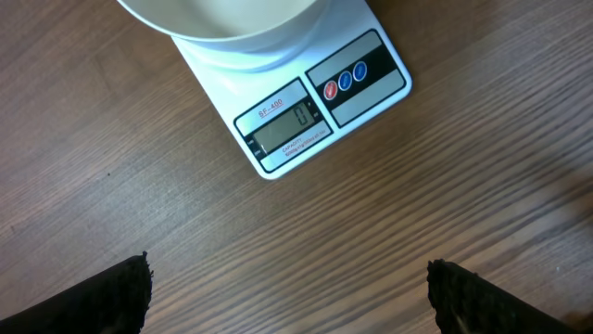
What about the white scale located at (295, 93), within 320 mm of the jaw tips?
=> yes
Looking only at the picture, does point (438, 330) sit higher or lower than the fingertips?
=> In the picture, point (438, 330) appears lower than the fingertips.
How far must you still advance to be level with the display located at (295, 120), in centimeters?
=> About 17.6 cm, forward only.
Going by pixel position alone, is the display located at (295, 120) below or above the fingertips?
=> In the camera image, the display located at (295, 120) is above the fingertips.
